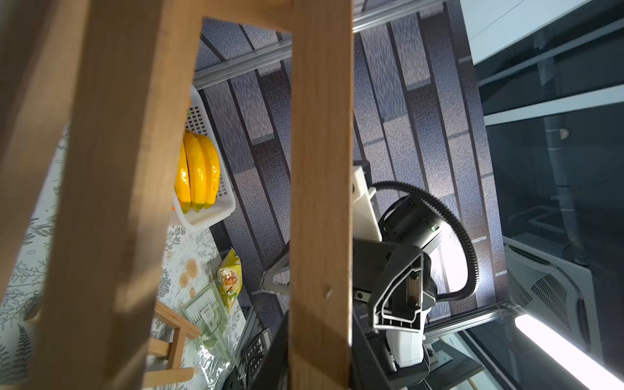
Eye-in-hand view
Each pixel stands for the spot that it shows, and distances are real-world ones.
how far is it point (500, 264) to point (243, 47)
~107.2 centimetres

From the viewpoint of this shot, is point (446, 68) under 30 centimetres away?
no

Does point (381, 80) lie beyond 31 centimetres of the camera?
yes

